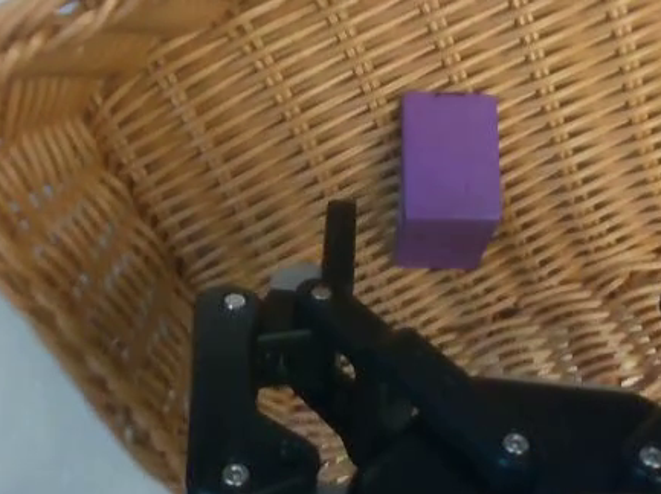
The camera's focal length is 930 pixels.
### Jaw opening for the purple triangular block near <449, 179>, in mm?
31

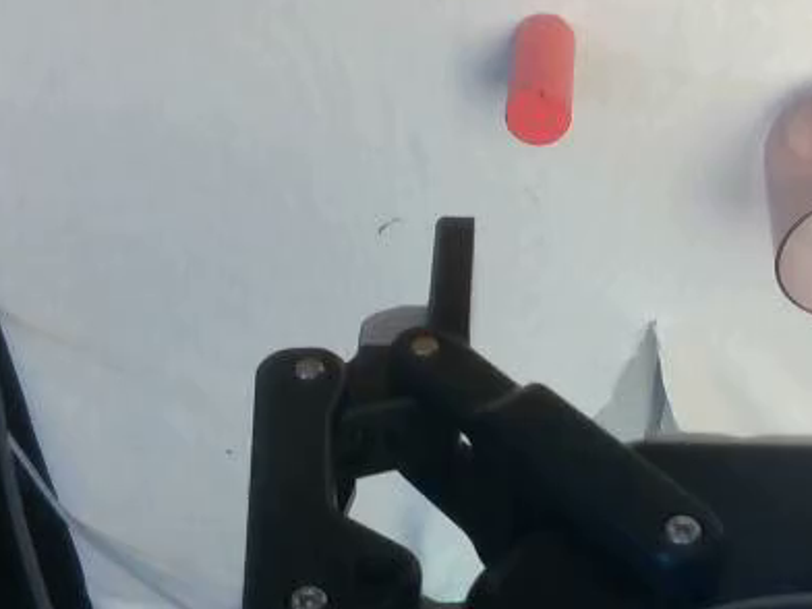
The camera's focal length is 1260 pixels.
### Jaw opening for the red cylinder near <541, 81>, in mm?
27

